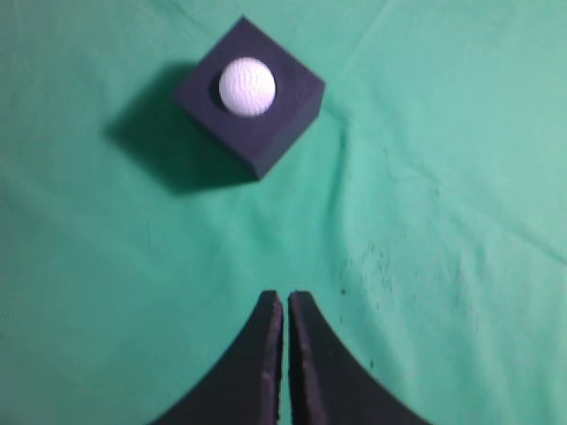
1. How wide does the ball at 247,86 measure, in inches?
I'd estimate 1.6 in.
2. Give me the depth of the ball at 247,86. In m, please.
I'd estimate 0.302 m.
